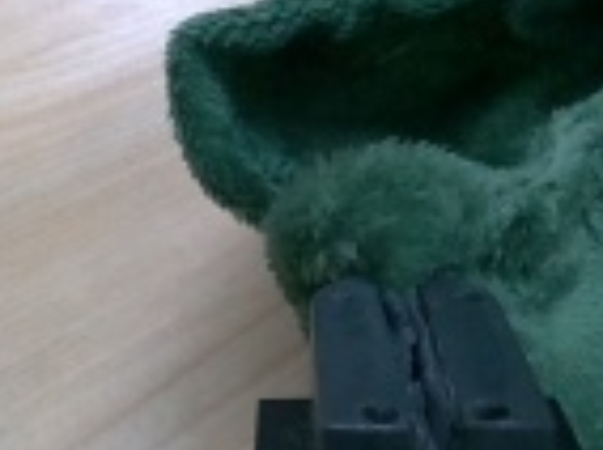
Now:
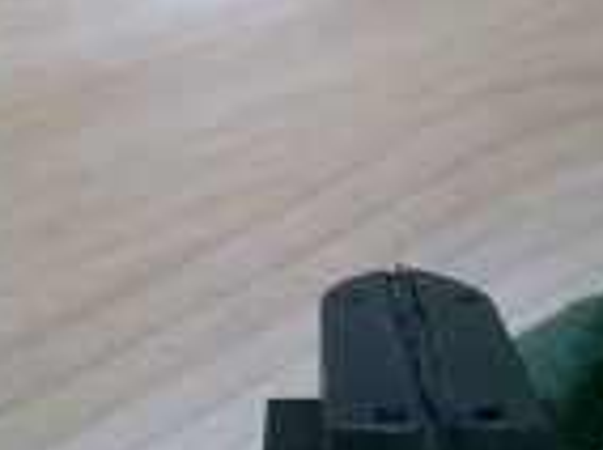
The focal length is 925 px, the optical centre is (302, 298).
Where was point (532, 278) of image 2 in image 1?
hidden
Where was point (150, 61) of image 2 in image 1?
[119, 186]
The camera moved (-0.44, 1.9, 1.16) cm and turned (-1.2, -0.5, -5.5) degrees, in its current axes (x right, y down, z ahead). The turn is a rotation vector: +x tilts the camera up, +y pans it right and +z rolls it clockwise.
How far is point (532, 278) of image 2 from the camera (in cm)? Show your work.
Match in image 1: hidden, so can't triangulate
Depth ~ 20.1 cm
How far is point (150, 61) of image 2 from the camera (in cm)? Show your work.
Match in image 1: (119, 186)
Lens distortion: small
Corrected for the turn = (119, 186) rotated by (1.2, 0.5, 5.5) degrees = (139, 150)
Parallax in y = 150 - 61 = 89 px
Pixels from centre = 150 - 298 = -148 px
Depth = (focal length * move down - pixels from centre * move ahead) / parallax = (925 * 1.9 - (-148) * 1.16) / 89 = (1757.5 - (-171.68)) / 89 = 1929.18 / 89 = 21.7 cm
